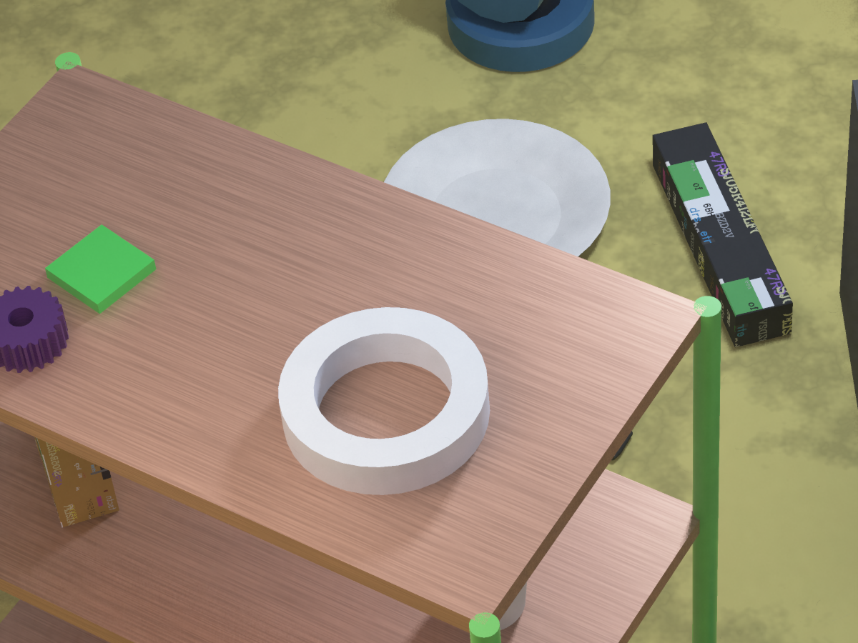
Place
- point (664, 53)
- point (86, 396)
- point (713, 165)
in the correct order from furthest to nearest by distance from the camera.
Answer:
point (664, 53), point (713, 165), point (86, 396)

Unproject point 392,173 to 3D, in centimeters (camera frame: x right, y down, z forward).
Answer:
(-2.9, -11.6, 219.1)

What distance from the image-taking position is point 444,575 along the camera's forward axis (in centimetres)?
146.8

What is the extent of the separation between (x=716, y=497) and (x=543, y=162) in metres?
0.559

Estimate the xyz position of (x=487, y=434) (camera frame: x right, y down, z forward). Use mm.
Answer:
(32, 62, 1530)

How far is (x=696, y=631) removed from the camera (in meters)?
1.807

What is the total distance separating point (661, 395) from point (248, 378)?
552mm

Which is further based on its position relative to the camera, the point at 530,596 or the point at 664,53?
the point at 664,53

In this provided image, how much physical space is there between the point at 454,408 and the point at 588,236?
2.103ft

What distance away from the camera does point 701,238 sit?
210.2 centimetres

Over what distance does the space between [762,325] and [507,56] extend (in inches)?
13.93

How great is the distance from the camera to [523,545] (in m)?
1.477

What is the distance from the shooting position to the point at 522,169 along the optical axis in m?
2.207

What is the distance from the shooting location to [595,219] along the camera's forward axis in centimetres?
214.7

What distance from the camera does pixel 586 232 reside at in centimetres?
214.0

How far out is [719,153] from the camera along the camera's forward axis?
7.087 feet

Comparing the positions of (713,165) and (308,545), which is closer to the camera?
(308,545)
